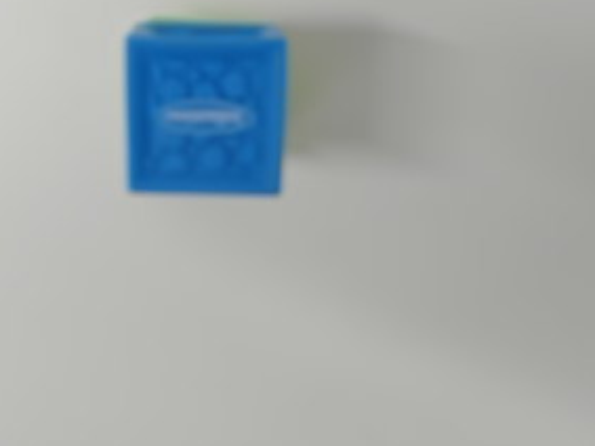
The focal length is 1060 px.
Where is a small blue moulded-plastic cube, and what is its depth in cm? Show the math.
Location: (204, 80)
Opposite edges: (129, 107), (284, 107)
Span in pixels = 284 - 129 = 155 px
Physical span ~ 5.2 cm
Depth = focal length * physical span / span in pixels = 1060 * 5.2 / 155 = 35.6 cm
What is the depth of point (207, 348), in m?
0.491
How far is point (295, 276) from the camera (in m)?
0.481
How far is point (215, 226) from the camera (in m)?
0.475
